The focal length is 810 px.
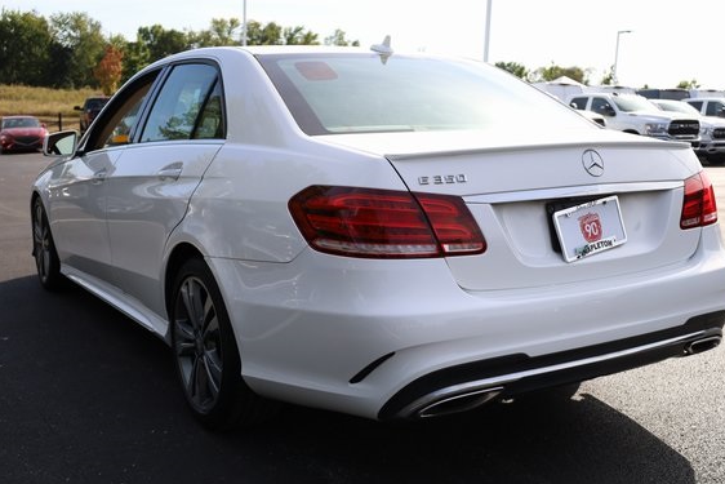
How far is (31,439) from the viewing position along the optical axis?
3354mm

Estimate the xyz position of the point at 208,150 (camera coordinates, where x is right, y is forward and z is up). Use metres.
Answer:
(-0.65, 3.41, 0.39)

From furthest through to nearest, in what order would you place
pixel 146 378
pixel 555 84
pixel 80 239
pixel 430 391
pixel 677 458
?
pixel 555 84
pixel 80 239
pixel 146 378
pixel 677 458
pixel 430 391

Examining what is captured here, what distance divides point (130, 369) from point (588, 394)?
7.70 feet

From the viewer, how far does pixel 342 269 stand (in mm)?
2587

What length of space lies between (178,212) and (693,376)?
270 cm

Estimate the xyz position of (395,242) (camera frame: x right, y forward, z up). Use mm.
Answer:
(104, 2558, 0)

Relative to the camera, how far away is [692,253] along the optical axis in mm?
3109

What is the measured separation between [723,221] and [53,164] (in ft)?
26.7

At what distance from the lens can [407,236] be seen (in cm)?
256

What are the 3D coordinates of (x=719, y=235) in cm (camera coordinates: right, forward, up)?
(144, 324, 3)

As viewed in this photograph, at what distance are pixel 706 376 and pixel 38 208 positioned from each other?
15.8ft

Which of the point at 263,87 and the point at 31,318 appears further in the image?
the point at 31,318

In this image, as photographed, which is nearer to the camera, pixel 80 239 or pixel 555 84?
pixel 80 239

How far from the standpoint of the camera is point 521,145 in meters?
2.77

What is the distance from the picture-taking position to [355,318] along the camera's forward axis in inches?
101

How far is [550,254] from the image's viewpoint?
2737mm

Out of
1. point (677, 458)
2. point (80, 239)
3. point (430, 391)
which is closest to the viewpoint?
point (430, 391)

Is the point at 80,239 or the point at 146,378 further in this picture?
the point at 80,239

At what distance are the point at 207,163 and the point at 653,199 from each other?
1782 millimetres

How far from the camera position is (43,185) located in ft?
19.4

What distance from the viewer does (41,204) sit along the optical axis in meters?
6.03

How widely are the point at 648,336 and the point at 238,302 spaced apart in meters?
1.50
